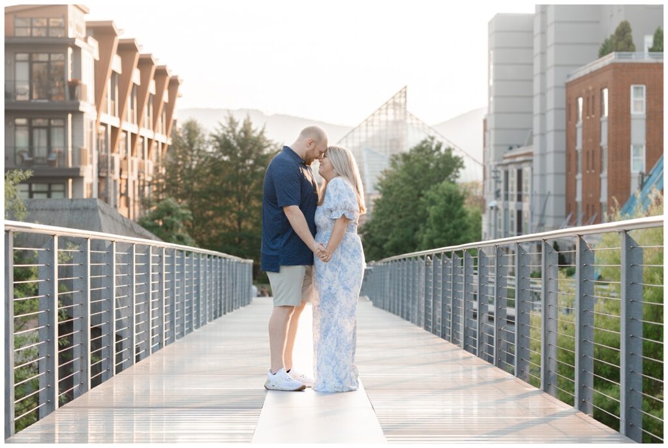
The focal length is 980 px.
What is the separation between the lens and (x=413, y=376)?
26.2 feet

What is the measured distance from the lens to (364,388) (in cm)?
722

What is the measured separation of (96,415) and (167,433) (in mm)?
767

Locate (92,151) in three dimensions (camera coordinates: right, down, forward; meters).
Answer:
(-10.71, -3.21, 43.38)

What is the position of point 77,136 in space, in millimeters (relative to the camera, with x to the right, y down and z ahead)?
(-10944, -3736, 41844)

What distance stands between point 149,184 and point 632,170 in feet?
80.4

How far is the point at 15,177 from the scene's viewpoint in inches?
1217

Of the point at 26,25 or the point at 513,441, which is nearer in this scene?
the point at 513,441

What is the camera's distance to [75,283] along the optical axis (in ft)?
23.2

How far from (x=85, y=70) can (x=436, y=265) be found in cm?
3212

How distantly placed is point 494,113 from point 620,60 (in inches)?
1026

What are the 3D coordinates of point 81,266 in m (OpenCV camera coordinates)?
(-1.83, 0.31, 7.09)

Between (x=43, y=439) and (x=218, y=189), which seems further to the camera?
(x=218, y=189)

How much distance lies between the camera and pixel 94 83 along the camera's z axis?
44500 mm

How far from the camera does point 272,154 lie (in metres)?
52.6

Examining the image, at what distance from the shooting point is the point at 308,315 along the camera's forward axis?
17609mm

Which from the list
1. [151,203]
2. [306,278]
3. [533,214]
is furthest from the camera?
[533,214]

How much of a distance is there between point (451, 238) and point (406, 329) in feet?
158

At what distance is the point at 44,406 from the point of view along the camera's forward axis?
6.16 metres

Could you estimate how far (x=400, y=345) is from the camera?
10859 mm

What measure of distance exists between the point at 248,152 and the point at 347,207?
149 feet

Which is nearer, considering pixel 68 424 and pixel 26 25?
pixel 68 424

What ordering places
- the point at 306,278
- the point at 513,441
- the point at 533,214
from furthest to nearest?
the point at 533,214 → the point at 306,278 → the point at 513,441
